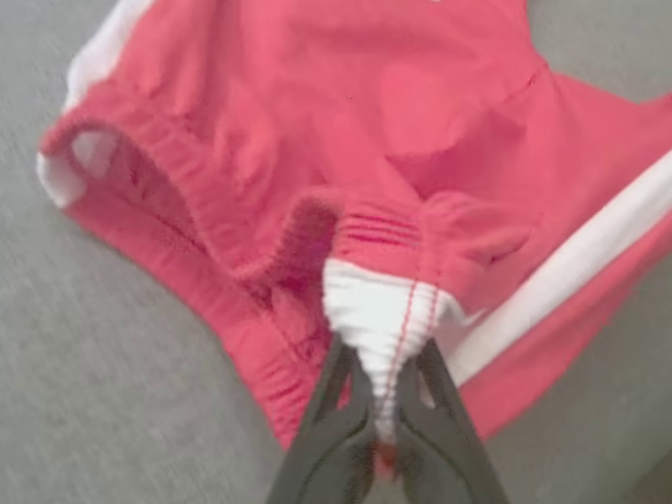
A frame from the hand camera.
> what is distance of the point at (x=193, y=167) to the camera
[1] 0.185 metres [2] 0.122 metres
1
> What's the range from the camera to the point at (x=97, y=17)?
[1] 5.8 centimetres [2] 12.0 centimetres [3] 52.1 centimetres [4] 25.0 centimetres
4
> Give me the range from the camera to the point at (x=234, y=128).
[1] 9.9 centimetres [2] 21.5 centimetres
2
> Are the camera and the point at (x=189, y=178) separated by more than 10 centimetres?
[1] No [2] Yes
2
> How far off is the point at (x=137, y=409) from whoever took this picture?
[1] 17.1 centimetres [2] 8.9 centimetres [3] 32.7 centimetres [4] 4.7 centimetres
1
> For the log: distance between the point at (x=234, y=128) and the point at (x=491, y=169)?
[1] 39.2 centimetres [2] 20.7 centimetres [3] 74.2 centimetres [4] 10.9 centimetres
4
